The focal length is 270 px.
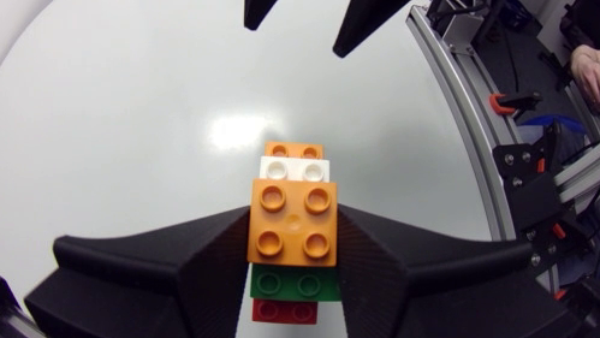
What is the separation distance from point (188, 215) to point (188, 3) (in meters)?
0.36

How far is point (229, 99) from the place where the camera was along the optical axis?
0.29m

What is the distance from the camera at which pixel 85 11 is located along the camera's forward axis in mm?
358

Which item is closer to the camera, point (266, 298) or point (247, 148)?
point (266, 298)

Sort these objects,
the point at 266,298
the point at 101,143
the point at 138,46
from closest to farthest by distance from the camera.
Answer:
the point at 266,298 → the point at 101,143 → the point at 138,46

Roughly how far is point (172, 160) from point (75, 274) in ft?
0.79

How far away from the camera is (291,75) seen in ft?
1.04

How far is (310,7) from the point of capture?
1.269 ft

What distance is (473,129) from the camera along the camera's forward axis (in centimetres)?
28.1

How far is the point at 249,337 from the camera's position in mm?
200

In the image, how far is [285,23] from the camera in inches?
14.25

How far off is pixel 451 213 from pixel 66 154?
450 millimetres

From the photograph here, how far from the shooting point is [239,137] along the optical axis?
27.7 cm

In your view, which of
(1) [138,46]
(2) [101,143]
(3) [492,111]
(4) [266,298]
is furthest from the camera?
(1) [138,46]

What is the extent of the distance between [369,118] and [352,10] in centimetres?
18.7

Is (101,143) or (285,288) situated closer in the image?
(285,288)

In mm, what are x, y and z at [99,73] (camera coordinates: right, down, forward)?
(-287, -127, 294)

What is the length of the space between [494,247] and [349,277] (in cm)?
4.7

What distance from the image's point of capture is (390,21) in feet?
1.30

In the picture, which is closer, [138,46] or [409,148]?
[409,148]

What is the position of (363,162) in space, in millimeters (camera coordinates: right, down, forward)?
(66, -5, 278)

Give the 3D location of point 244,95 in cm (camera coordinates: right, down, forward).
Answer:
(-6.3, -8.3, 29.9)

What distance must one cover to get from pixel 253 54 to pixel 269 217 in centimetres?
28.7
